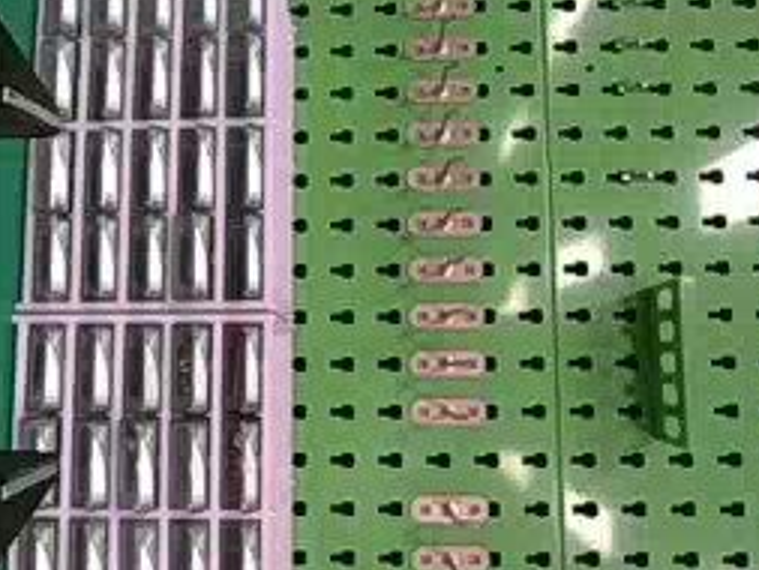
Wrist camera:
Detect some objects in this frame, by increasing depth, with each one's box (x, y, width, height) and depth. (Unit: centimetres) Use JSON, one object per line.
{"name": "silver metal part", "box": [120, 420, 39, 93], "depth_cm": 52.5}
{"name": "silver metal part", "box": [171, 420, 39, 93], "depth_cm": 52.9}
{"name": "silver metal part", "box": [72, 420, 39, 90], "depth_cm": 53.3}
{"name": "silver metal part", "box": [174, 324, 39, 90], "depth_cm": 53.7}
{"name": "silver metal part", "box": [27, 327, 39, 84], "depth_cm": 54.4}
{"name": "silver metal part", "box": [78, 324, 36, 87], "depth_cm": 54.4}
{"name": "silver metal part", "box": [243, 213, 21, 87], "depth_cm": 55.2}
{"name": "silver metal part", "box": [243, 126, 21, 84], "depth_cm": 55.4}
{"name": "silver metal part", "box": [84, 216, 36, 84], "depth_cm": 55.4}
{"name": "silver metal part", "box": [135, 129, 36, 84], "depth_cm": 55.4}
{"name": "silver metal part", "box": [36, 132, 39, 81], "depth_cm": 55.7}
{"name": "silver metal part", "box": [87, 129, 36, 84], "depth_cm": 56.3}
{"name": "silver metal part", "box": [36, 39, 42, 81], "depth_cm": 56.5}

